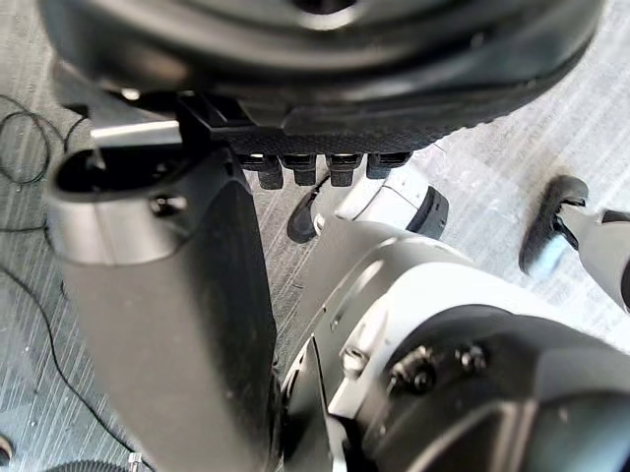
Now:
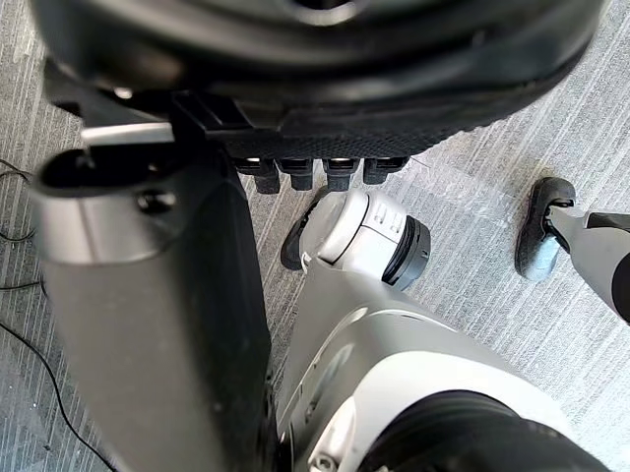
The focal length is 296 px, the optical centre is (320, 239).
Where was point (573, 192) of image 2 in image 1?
[586, 192]
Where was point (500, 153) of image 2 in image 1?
[519, 145]
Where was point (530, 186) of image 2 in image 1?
[544, 182]
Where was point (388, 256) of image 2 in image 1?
[407, 219]
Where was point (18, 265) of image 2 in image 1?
[21, 210]
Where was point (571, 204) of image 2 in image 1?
[583, 204]
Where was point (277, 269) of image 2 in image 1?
[281, 240]
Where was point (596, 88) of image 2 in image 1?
[621, 89]
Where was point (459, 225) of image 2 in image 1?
[468, 215]
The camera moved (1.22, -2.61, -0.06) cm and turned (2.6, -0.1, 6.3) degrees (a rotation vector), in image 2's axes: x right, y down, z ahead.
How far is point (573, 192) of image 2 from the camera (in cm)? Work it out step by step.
Match in image 1: (586, 192)
Lens distortion: small
With the camera's turn undone = (586, 192) rotated by (-2.6, 0.1, -6.3) degrees = (579, 177)
Disparity in y = 177 - 192 = -15 px
Pixels from centre = 177 - 239 = -62 px
Depth = (focal length * move down - pixels from centre * move ahead) / disparity = (296 * (-2.61) - (-62) * (-0.06)) / (-15) = (-772.56 - 3.72) / (-15) = -776.28 / (-15) = 51.8 cm
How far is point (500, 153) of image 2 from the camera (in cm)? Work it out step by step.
Match in image 1: (519, 145)
Lens distortion: small
With the camera's turn undone = (519, 145) rotated by (-2.6, 0.1, -6.3) degrees = (506, 139)
Disparity in y = 139 - 153 = -14 px
Pixels from centre = 139 - 239 = -100 px
Depth = (focal length * move down - pixels from centre * move ahead) / disparity = (296 * (-2.61) - (-100) * (-0.06)) / (-14) = (-772.56 - 6) / (-14) = -778.56 / (-14) = 55.6 cm
